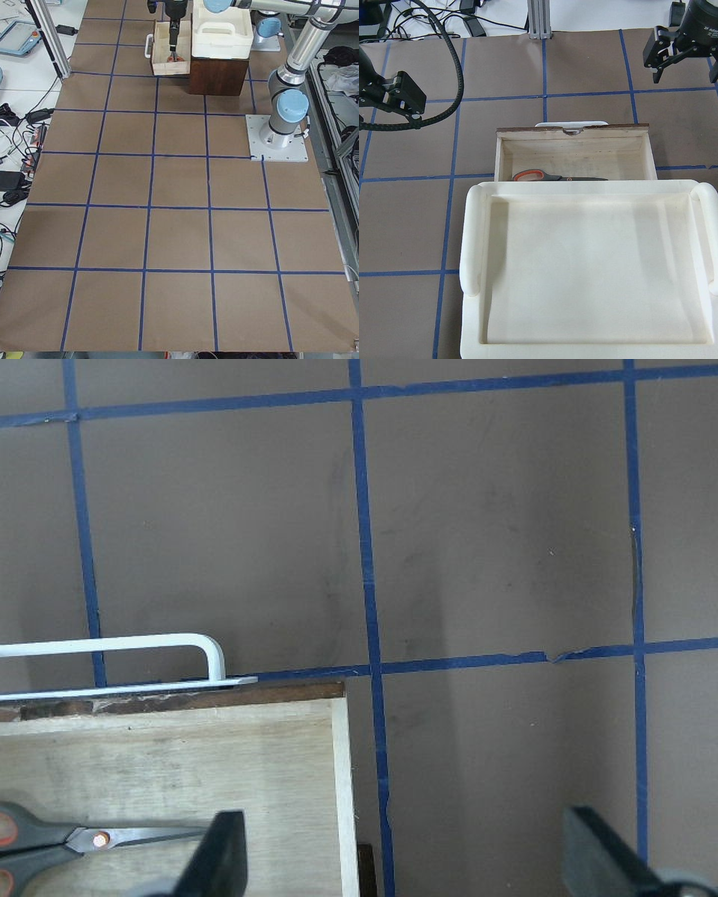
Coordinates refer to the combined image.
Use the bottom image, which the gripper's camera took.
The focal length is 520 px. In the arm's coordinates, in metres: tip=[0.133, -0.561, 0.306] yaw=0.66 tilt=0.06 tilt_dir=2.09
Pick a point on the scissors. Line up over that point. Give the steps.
Scissors: at (79, 842)
Going straight down, the gripper lands at: (373, 682)
Offset right in the image ≈ -0.205 m
Offset up in the image ≈ -0.088 m
Image right, in the arm's axes = (cos(yaw), sin(yaw)) = (cos(0.66), sin(0.66)) = (0.790, 0.613)
Image up, in the arm's axes = (-sin(yaw), cos(yaw)) = (-0.613, 0.790)
Move = offset right * image right + offset up * image up = -0.205 * (0.790, 0.613) + (-0.088) * (-0.613, 0.790) = (-0.108, -0.195) m
Goal = tip + move = (0.133, -0.561) + (-0.108, -0.195) = (0.025, -0.756) m
Distance to move = sqrt((-0.108)^2 + (-0.195)^2) = 0.223 m
Lined up to begin with (within 0.02 m)? 0.223 >= 0.02, so no
